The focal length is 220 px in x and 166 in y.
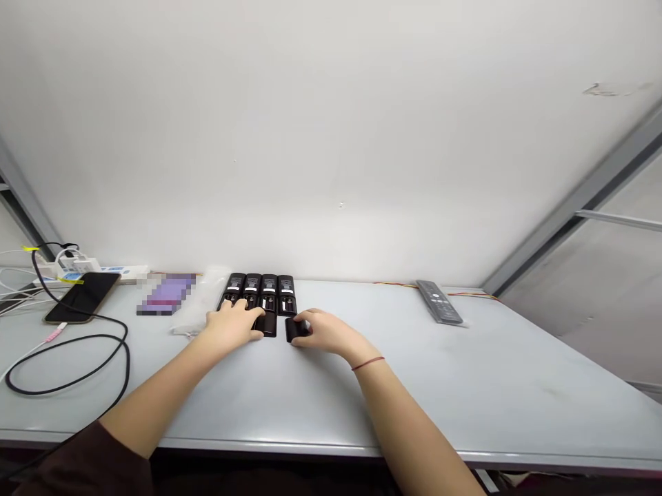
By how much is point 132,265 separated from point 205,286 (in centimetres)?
22.0

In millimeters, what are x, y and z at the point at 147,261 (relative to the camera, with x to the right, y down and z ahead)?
(-459, 48, 450)

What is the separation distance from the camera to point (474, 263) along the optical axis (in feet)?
2.288

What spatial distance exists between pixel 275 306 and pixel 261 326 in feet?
0.219

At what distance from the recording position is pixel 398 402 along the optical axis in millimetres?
279

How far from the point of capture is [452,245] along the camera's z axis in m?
0.672

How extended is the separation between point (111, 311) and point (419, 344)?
626 millimetres

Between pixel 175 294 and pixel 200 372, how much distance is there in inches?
10.67

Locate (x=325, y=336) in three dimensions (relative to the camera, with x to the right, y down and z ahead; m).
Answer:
(-0.011, 0.173, 0.332)

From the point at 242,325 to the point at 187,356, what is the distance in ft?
0.281

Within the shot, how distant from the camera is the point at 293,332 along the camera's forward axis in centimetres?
40.3

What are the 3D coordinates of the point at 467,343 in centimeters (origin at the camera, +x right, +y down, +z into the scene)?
(24.3, 24.0, 51.0)

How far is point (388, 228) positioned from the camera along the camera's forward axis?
0.627 metres

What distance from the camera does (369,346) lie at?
1.068 ft

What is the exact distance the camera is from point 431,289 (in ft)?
2.109

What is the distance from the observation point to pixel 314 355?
373 millimetres

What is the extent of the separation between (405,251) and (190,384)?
1.940ft

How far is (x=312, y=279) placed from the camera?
23.96 inches
